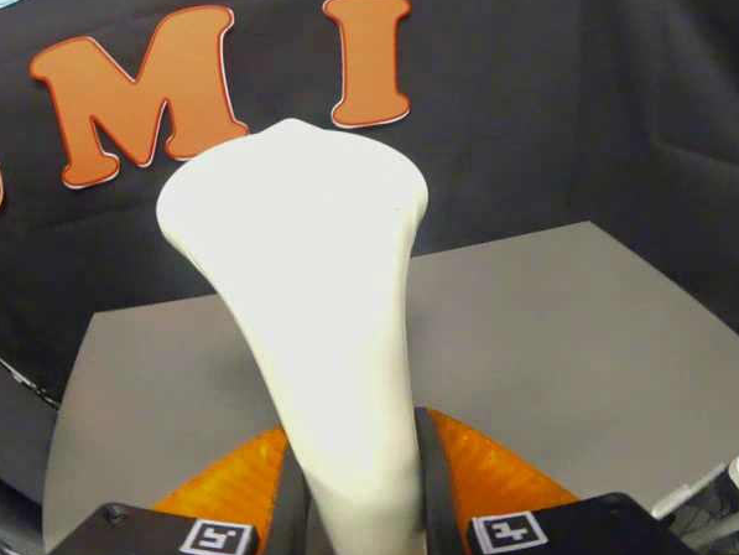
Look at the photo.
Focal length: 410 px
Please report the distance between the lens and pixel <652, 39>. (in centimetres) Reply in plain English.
61.2 cm or so.
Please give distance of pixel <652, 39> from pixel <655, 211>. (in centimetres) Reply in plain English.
50.4 cm or so.
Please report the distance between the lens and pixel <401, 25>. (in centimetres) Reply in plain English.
Roughly 68.4 cm.
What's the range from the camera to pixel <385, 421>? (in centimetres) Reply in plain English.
Depth: 11.1 cm.
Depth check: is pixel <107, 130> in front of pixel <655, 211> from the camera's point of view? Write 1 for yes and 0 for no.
1
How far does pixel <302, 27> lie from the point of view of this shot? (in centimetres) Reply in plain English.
Roughly 61.7 cm from the viewpoint.
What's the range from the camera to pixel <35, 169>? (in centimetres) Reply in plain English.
I'd say 54.2 cm.
